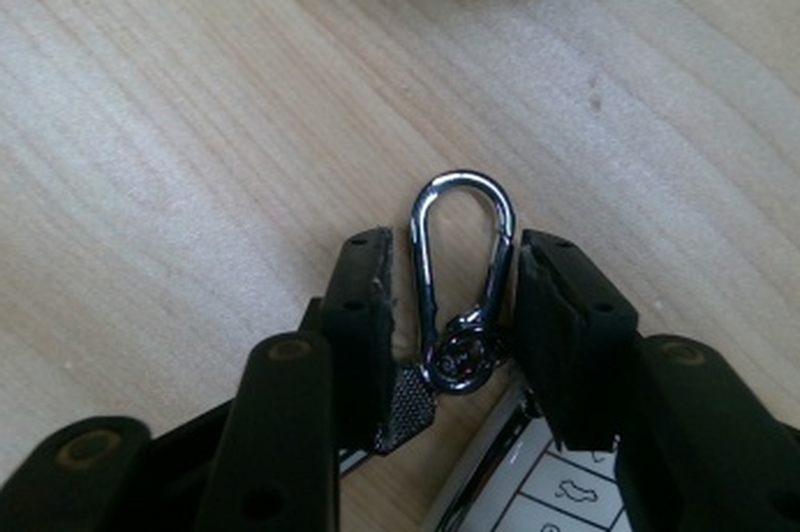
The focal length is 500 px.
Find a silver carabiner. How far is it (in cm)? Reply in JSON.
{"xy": [463, 355], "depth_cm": 9.4}
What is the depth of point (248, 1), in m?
0.10
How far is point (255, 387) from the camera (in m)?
0.06
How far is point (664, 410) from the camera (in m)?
0.06
